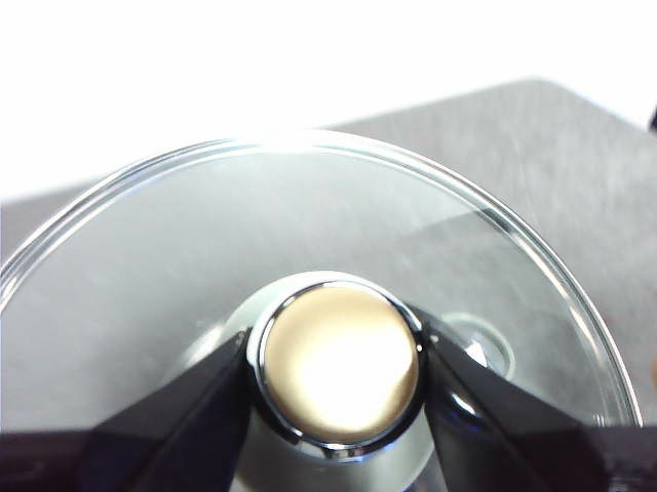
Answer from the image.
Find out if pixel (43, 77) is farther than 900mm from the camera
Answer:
No
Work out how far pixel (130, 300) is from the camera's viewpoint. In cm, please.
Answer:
51.8cm
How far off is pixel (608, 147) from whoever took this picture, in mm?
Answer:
819mm
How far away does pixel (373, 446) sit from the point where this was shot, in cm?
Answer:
9.7cm
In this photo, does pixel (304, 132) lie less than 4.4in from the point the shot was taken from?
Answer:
No
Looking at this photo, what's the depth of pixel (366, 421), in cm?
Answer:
9.8cm
